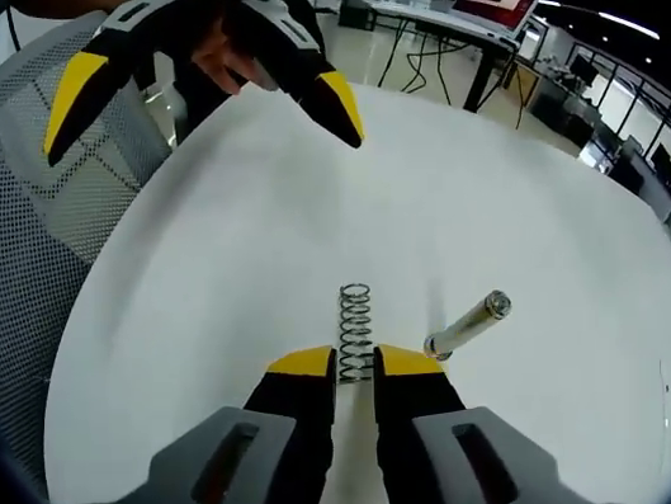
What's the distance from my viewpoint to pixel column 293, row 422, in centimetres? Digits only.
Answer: 5.6
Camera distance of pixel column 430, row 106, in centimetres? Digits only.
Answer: 35.4
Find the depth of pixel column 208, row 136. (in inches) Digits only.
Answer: 9.0
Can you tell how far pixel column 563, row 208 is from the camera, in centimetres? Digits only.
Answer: 24.2
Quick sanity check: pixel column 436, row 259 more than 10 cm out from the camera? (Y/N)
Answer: Y
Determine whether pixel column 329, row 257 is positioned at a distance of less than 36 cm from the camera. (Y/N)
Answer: Y
